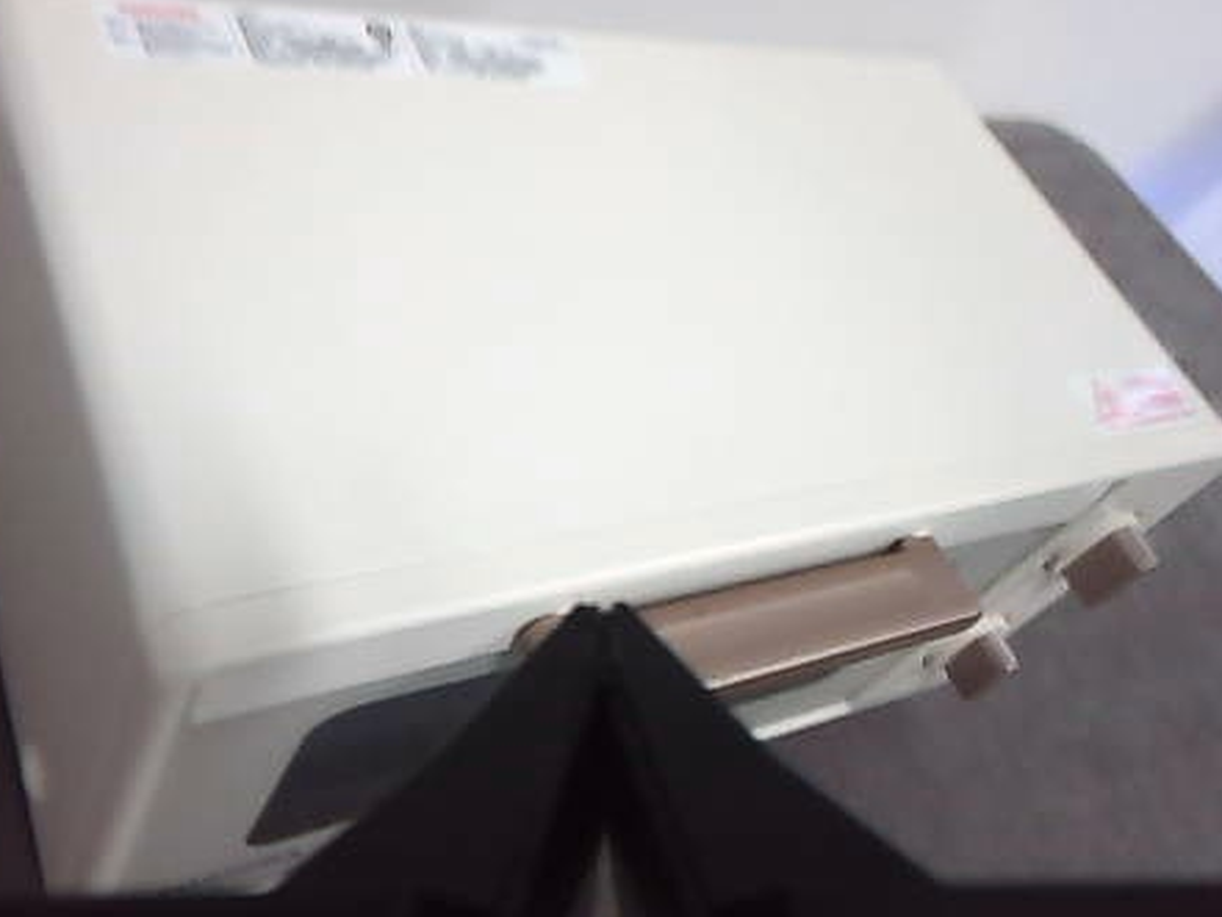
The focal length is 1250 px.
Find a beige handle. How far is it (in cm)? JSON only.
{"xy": [749, 638], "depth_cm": 30.7}
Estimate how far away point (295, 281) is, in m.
0.311
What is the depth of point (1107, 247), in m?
0.924
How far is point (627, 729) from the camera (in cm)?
10.3
